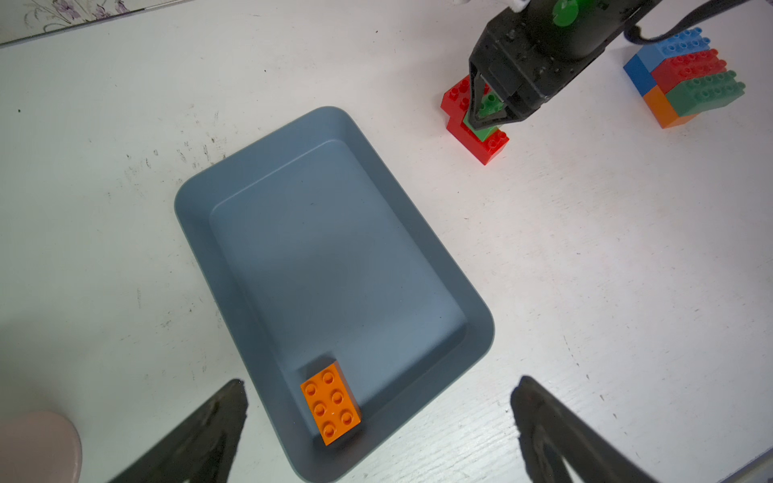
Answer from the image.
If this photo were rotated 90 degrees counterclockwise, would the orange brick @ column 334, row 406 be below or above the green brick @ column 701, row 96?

Below

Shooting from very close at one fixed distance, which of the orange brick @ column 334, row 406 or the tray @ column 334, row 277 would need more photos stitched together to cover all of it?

The tray

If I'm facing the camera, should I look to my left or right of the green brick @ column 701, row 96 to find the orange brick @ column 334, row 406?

Right

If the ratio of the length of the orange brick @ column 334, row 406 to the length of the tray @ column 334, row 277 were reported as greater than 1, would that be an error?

Yes

